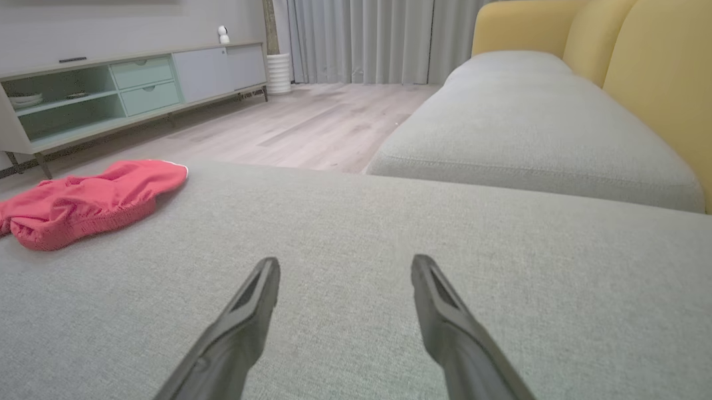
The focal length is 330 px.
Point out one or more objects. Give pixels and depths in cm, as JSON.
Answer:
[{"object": "low TV cabinet", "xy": [114, 88], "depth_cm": 191.2}, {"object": "garment", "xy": [75, 204], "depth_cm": 32.0}]

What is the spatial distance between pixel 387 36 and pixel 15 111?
3.240 metres

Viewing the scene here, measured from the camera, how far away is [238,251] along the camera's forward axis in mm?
287

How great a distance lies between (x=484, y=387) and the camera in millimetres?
62

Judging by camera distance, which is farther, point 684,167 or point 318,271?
point 684,167

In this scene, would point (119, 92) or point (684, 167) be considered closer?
point (684, 167)

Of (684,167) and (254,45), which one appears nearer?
(684,167)

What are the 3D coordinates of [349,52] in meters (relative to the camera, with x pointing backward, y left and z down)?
(-3.927, 0.083, -1.655)

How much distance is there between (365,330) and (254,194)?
25.6cm

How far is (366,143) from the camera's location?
6.238ft

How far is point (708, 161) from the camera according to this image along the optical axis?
568 millimetres

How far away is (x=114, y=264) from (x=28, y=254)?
12.5 cm

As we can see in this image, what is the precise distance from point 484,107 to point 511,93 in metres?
0.220

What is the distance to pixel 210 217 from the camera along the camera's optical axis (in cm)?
34.9

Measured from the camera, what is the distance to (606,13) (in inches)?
56.55

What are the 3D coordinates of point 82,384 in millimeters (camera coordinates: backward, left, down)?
(-181, 172, 115)

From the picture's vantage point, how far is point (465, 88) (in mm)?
1075

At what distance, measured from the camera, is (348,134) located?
6.799ft
